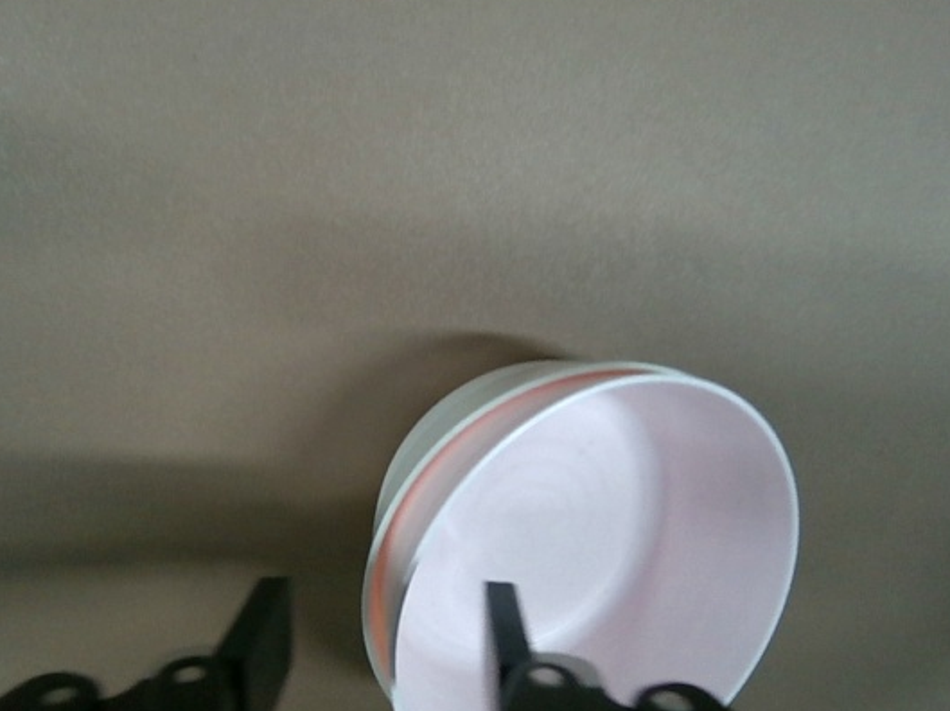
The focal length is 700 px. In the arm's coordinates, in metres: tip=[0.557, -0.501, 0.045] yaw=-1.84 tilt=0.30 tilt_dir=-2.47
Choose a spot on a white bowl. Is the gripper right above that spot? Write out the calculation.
White bowl: pixel (385, 526)
Spot straight below the gripper: (385, 646)
Offset right in the picture ≈ 0.002 m
Offset up in the picture ≈ 0.027 m
Picture right, in the arm's axes = (cos(yaw), sin(yaw)) = (cos(-1.84), sin(-1.84)) = (-0.266, -0.964)
Picture up, in the arm's axes = (-sin(yaw), cos(yaw)) = (0.964, -0.266)
Move = offset right × picture right + offset up × picture up = 0.002 × (-0.266, -0.964) + 0.027 × (0.964, -0.266) = (0.025, -0.009) m
Target = tip + move = (0.557, -0.501) + (0.025, -0.009) = (0.582, -0.510) m
Distance to move = √(0.025² + (-0.009)²) = 0.027 m
Lined up (within 0.02 m)? 0.027 ≥ 0.02, so no
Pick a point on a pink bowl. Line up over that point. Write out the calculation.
Pink bowl: pixel (622, 519)
Spot straight below the gripper: (385, 646)
Offset right in the picture ≈ 0.079 m
Offset up in the picture ≈ 0.006 m
Picture right, in the arm's axes = (cos(yaw), sin(yaw)) = (cos(-1.84), sin(-1.84)) = (-0.266, -0.964)
Picture up, in the arm's axes = (-sin(yaw), cos(yaw)) = (0.964, -0.266)
Move = offset right × picture right + offset up × picture up = 0.079 × (-0.266, -0.964) + 0.006 × (0.964, -0.266) = (-0.015, -0.078) m
Target = tip + move = (0.557, -0.501) + (-0.015, -0.078) = (0.542, -0.579) m
Distance to move = √((-0.015)² + (-0.078)²) = 0.079 m
Lined up already (within 0.02 m)? 0.079 ≥ 0.02, so no
